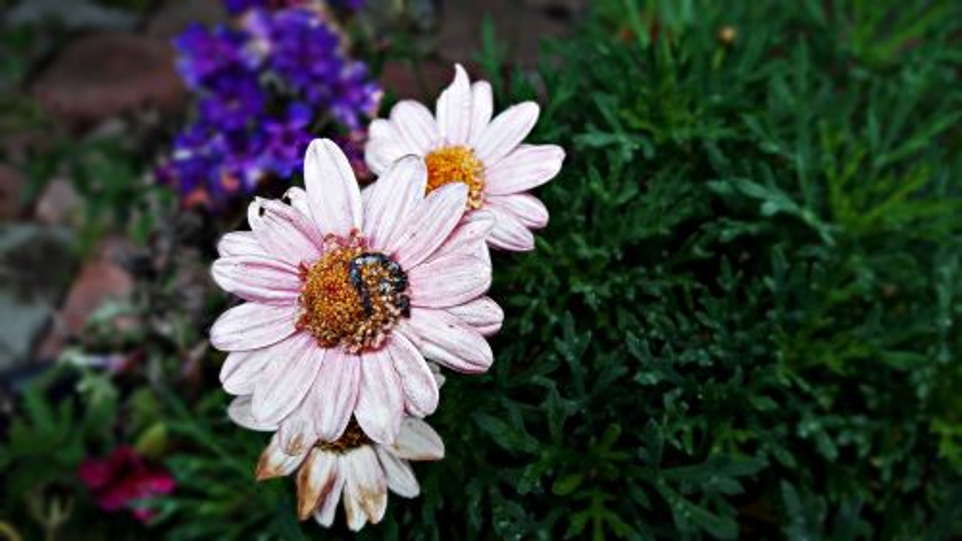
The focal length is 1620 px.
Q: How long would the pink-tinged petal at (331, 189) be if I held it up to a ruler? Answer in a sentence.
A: It comes to about 18 millimetres.
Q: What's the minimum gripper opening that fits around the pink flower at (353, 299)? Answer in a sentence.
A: It's about 54 millimetres across.
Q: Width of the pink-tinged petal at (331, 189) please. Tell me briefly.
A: About 9 millimetres across.
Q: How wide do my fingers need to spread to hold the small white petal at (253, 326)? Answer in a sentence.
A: I'd put it at 8 millimetres.
